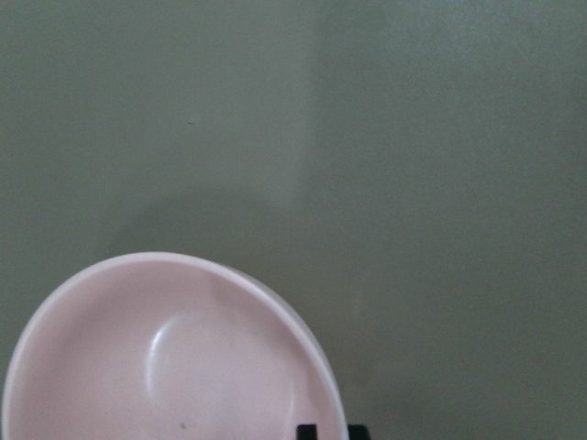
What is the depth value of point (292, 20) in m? Approximately 0.195 m.
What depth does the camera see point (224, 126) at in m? Approximately 0.202 m.
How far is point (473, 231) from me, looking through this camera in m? Approximately 0.179 m.
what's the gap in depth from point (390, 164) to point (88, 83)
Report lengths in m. Approximately 0.032 m.
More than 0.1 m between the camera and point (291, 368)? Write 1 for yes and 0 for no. 1
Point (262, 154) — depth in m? Approximately 0.198 m.
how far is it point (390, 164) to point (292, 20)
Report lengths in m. Approximately 0.080 m.
